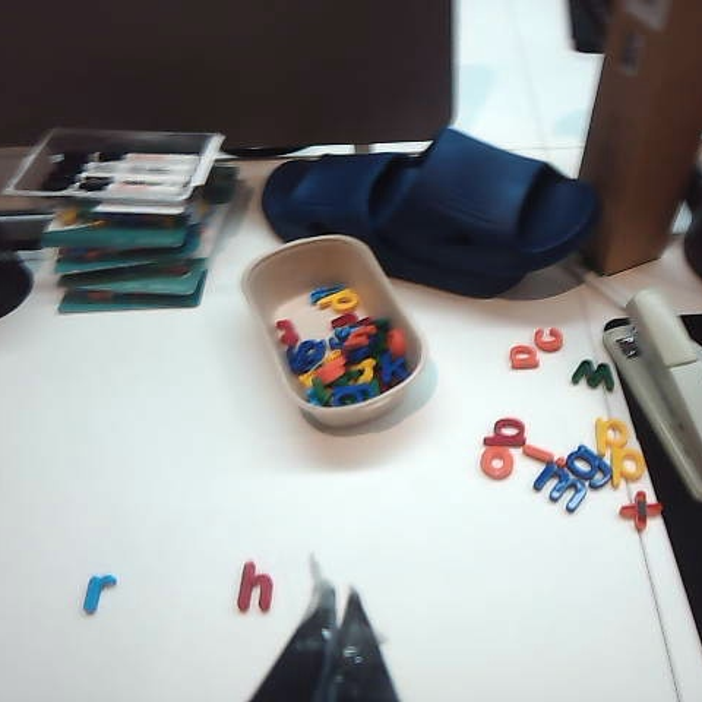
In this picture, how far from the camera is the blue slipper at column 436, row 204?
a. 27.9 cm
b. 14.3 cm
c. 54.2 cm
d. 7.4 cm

c. 54.2 cm

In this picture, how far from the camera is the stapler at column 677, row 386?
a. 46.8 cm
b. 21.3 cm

a. 46.8 cm

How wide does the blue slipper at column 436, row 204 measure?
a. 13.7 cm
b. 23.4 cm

a. 13.7 cm

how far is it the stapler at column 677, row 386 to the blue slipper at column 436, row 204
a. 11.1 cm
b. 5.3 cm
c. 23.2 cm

c. 23.2 cm

